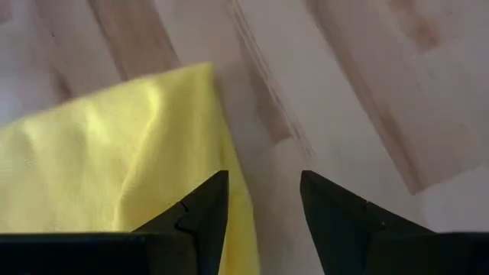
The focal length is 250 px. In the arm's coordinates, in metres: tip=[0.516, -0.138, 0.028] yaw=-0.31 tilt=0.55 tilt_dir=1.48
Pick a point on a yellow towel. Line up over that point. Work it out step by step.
Yellow towel: at (105, 157)
Going straight down, the gripper lands at: (272, 183)
Offset right in the image ≈ -0.095 m
Offset up in the image ≈ 0.015 m
Image right, in the arm's axes = (cos(yaw), sin(yaw)) = (cos(-0.31), sin(-0.31)) = (0.952, -0.305)
Image up, in the arm's axes = (-sin(yaw), cos(yaw)) = (0.305, 0.952)
Move = offset right × image right + offset up × image up = -0.095 × (0.952, -0.305) + 0.015 × (0.305, 0.952) = (-0.086, 0.043) m
Target = tip + move = (0.516, -0.138) + (-0.086, 0.043) = (0.430, -0.095) m
Length of the move = √((-0.086)² + 0.043²) = 0.096 m
Lined up before moving (within 0.02 m)? 0.096 ≥ 0.02, so no
